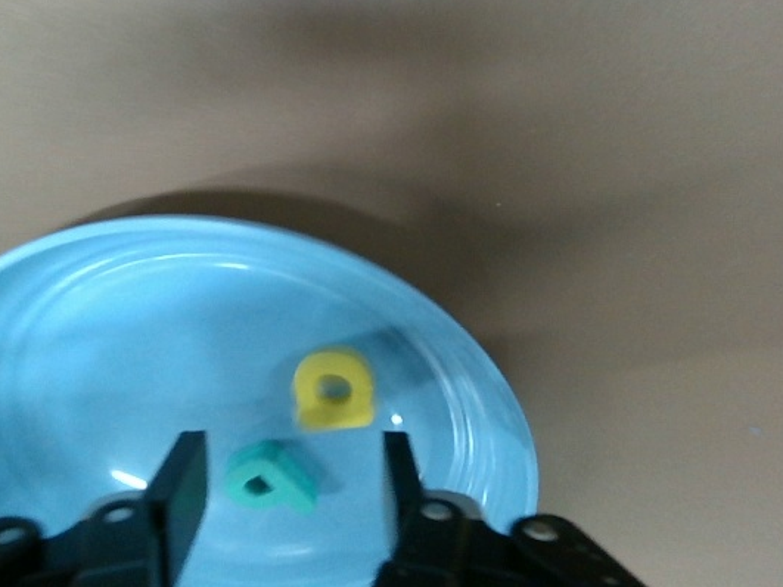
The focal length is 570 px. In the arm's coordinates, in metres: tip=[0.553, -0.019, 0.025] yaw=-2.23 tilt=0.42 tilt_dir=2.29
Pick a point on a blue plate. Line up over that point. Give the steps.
Blue plate: at (109, 338)
Going straight down, the gripper lands at: (298, 427)
Gap right in the image ≈ -0.061 m
Gap up in the image ≈ 0.023 m
Image right, in the arm's axes = (cos(yaw), sin(yaw)) = (cos(-2.23), sin(-2.23)) = (-0.612, -0.790)
Image up, in the arm's axes = (-sin(yaw), cos(yaw)) = (0.790, -0.612)
Move = gap right × image right + gap up × image up = -0.061 × (-0.612, -0.790) + 0.023 × (0.790, -0.612) = (0.056, 0.034) m
Target = tip + move = (0.553, -0.019) + (0.056, 0.034) = (0.609, 0.015) m
Distance to move = √(0.056² + 0.034²) = 0.066 m
Lined up to begin with (within 0.02 m)? 0.066 ≥ 0.02, so no
